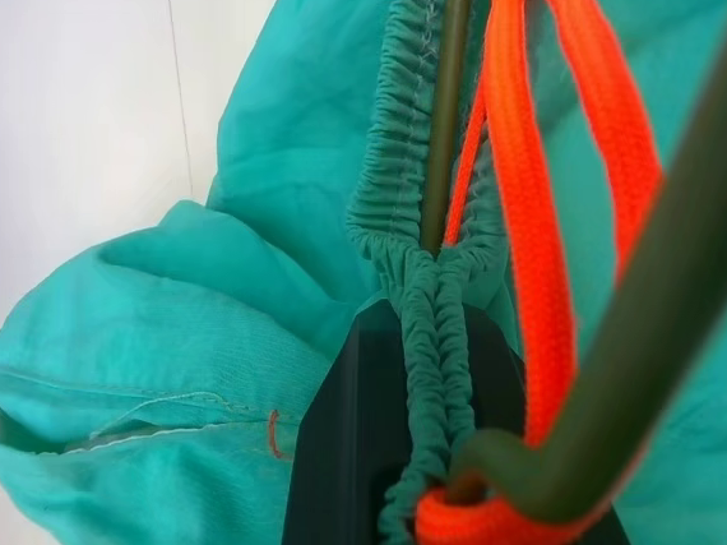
I want to know how far pixel (364, 217) is from the camera.
Answer: Roughly 3.6 inches.
what is distance of pixel (399, 105) to the camera
Answer: Around 3.7 inches.
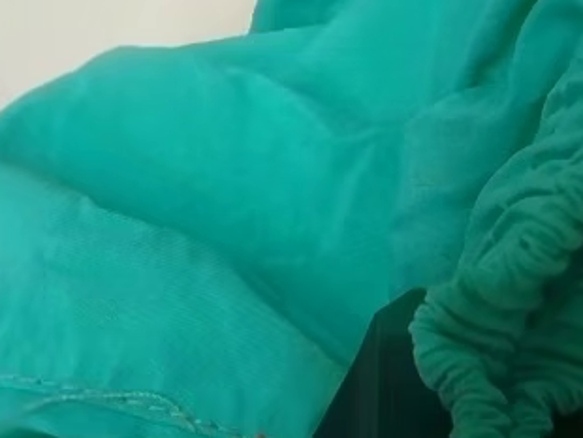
I want to know how far pixel (175, 299) is from the camera.
Answer: Roughly 5.0 inches.
what is distance of pixel (527, 256) to the camera
Answer: Around 2.4 inches.
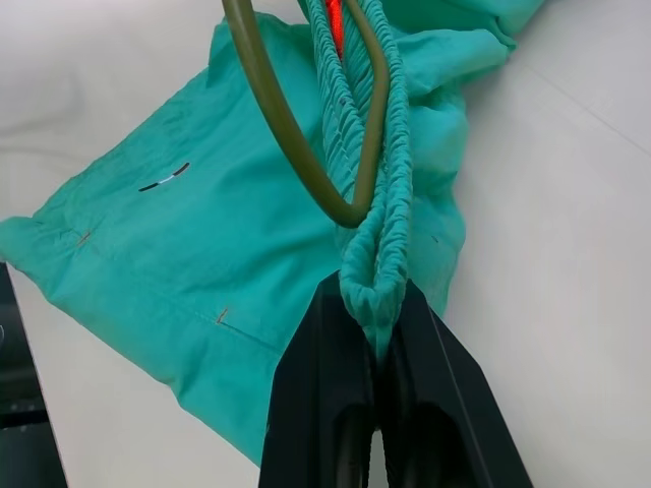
I want to know how far pixel (250, 26) is from the camera.
Answer: Roughly 2.5 inches.
what is distance of pixel (203, 258) to the camera
Answer: Around 6.3 inches.
